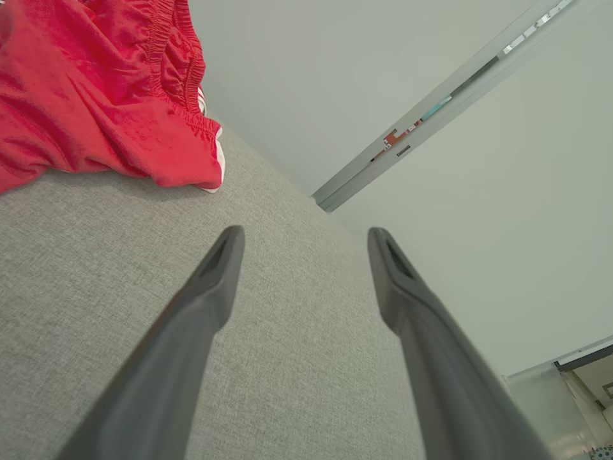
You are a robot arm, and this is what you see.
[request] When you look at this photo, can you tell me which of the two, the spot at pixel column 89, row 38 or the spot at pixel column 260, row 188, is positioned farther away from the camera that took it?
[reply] spot at pixel column 260, row 188
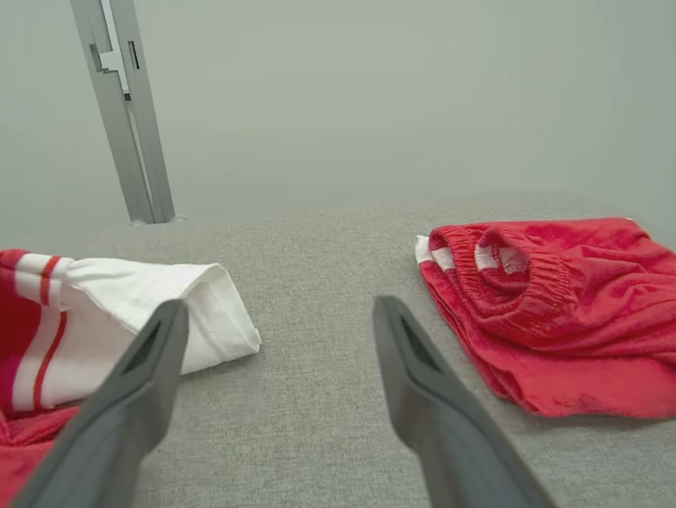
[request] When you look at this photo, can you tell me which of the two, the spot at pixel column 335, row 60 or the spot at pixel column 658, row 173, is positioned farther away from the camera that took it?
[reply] spot at pixel column 658, row 173
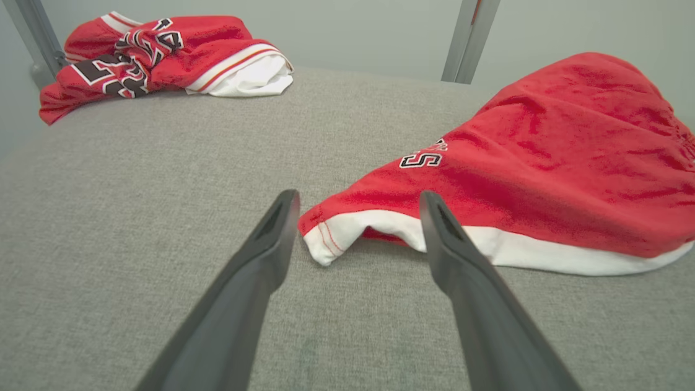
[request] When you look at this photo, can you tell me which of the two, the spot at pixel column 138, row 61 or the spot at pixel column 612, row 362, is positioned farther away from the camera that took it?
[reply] spot at pixel column 138, row 61
